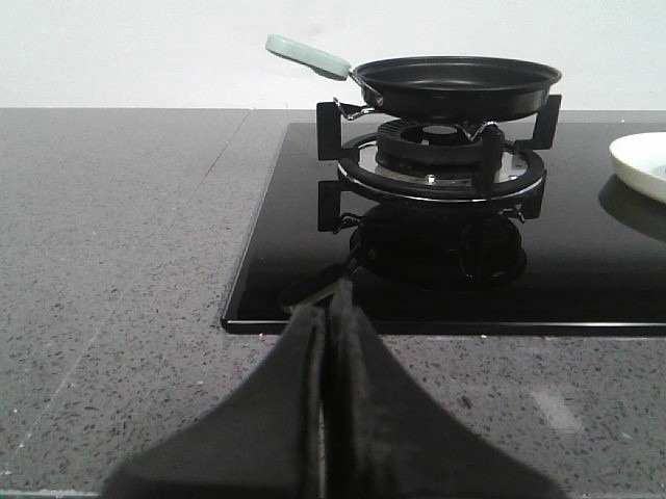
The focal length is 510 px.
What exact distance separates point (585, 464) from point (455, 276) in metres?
0.128

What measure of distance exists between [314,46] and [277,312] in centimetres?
50.6

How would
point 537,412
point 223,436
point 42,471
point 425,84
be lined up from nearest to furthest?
1. point 223,436
2. point 42,471
3. point 537,412
4. point 425,84

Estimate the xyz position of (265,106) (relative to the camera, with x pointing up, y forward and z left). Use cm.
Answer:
(16.9, 71.9, 9.6)

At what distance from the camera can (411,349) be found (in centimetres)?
24.0

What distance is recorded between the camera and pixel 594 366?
9.07 inches

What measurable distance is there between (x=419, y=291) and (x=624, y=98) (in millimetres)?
601

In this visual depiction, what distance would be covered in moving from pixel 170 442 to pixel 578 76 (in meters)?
0.764

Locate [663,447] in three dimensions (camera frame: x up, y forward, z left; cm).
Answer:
(-8.2, 19.0, -12.2)

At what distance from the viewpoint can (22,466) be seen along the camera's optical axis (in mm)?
181

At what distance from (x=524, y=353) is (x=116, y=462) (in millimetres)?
176

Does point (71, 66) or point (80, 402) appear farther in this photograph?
point (71, 66)

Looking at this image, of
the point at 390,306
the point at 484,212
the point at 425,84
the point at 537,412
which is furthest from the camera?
the point at 425,84

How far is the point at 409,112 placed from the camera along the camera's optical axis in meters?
0.378

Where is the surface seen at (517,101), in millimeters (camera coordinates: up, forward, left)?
(89, 364, -130)

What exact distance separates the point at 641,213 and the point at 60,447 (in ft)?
1.284

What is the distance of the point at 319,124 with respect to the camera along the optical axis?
42.8cm

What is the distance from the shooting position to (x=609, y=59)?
69.1 cm

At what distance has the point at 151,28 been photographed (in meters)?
0.669

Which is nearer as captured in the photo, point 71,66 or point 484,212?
point 484,212

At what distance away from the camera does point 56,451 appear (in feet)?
0.612

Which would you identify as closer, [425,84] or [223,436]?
[223,436]

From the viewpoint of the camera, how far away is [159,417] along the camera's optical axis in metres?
0.202
